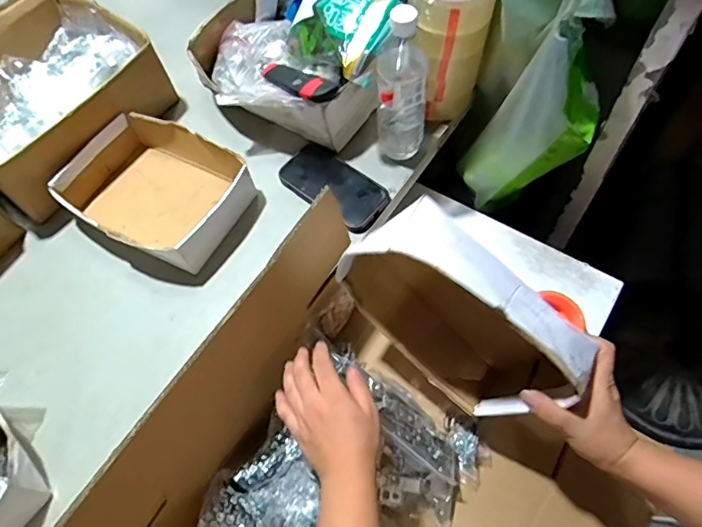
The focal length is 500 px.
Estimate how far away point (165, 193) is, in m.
0.686
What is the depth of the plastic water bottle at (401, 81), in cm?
66.5
